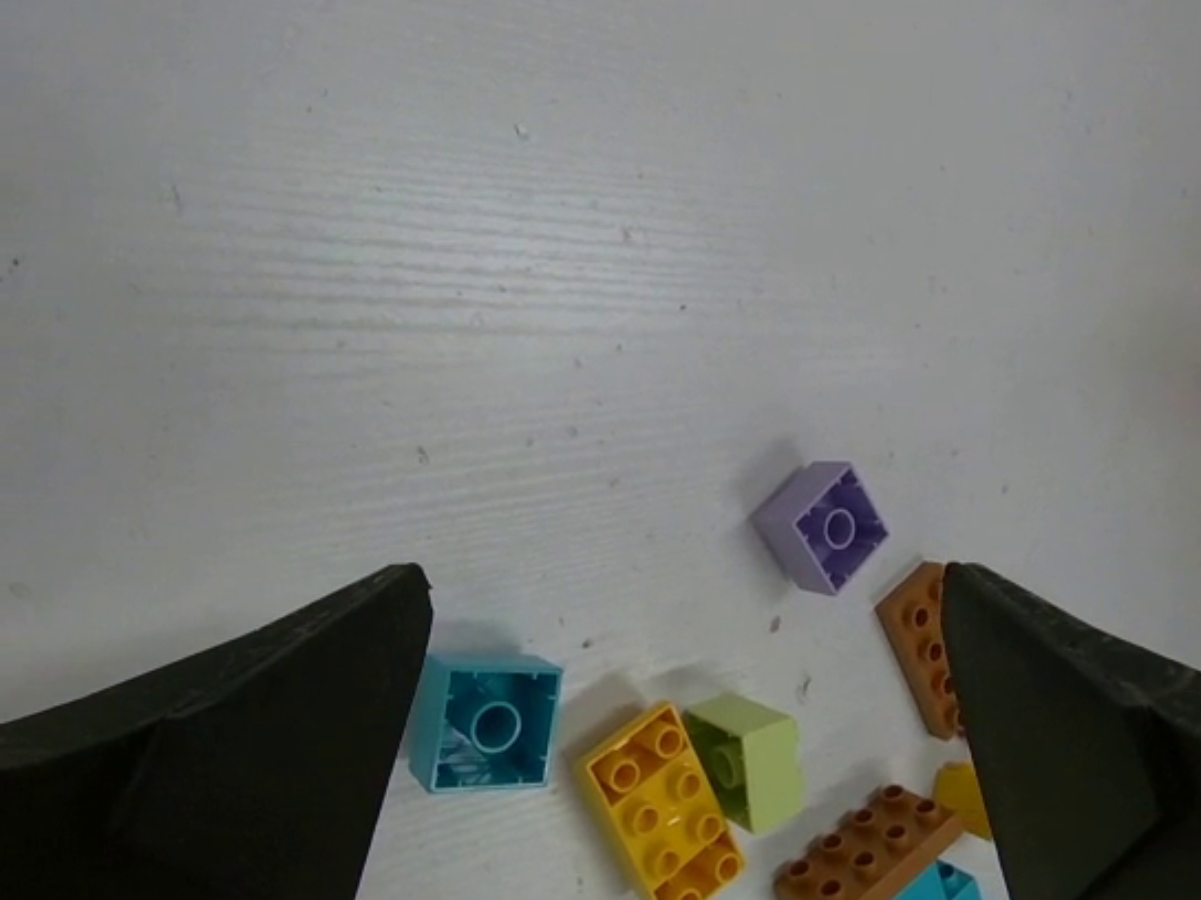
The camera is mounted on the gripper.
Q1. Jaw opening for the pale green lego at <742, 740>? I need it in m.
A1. Approx. 0.030 meters.

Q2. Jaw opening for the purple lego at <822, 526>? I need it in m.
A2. Approx. 0.036 meters.

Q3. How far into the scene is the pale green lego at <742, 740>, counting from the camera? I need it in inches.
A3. Approx. 9.9 inches.

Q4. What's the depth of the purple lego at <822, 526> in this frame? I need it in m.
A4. Approx. 0.277 meters.

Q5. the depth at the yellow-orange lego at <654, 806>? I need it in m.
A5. Approx. 0.246 meters.

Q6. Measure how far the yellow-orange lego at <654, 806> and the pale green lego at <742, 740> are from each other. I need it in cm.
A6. Approx. 3.1 centimeters.

